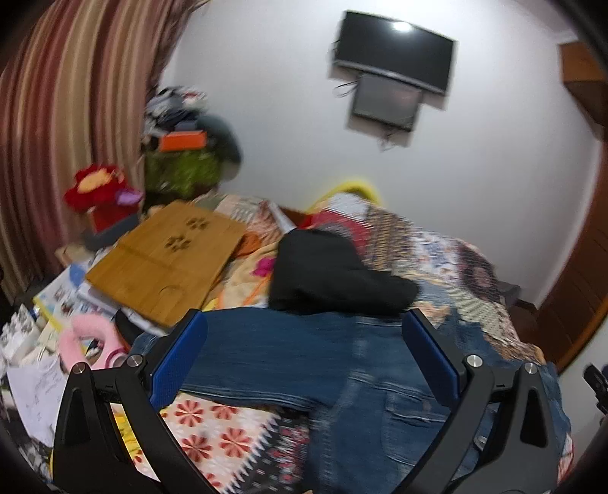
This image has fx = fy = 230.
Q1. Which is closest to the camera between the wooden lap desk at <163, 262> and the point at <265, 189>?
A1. The wooden lap desk at <163, 262>.

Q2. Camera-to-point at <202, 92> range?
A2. Approximately 126.5 cm.

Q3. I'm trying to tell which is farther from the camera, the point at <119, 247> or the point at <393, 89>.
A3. The point at <393, 89>.

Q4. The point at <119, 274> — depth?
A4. Approximately 44.1 cm.

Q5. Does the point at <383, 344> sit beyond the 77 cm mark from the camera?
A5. No.

